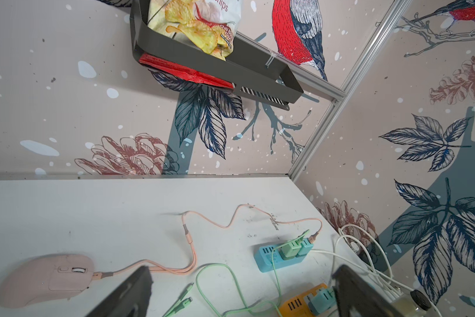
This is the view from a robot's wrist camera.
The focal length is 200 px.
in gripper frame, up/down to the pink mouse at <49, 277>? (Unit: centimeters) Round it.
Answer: 19cm down.
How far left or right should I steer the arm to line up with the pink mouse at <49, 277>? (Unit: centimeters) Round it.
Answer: 29cm to the left.
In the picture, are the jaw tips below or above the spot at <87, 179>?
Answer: Below.
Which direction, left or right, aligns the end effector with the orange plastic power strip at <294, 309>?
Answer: Right.
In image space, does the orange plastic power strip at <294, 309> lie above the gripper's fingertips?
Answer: No.
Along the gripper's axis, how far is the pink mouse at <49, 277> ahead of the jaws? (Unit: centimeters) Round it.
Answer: Roughly 13cm.
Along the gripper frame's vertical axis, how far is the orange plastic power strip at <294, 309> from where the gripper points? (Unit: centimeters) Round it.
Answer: 36cm down.
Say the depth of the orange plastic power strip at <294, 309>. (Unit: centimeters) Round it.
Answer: Roughly 42cm.
